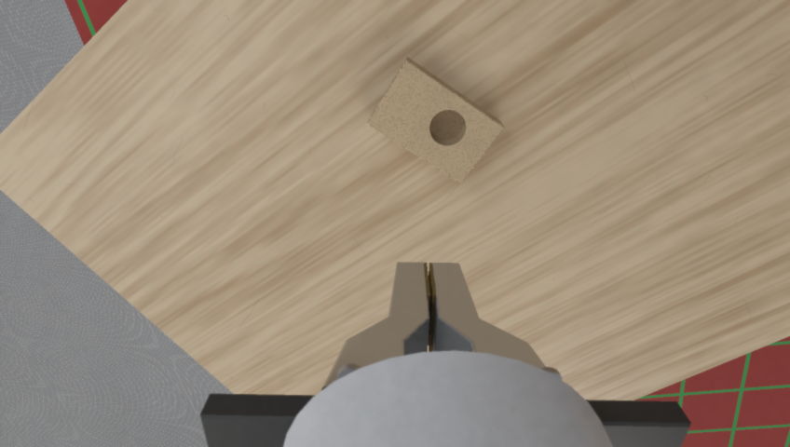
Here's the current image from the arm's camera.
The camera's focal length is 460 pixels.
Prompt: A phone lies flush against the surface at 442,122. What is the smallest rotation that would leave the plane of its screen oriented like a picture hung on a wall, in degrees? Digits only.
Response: 90

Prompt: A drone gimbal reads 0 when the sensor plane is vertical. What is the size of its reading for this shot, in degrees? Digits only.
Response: 64

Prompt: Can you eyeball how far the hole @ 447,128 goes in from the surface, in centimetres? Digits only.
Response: 1.4

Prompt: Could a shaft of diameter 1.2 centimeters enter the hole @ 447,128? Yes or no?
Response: yes

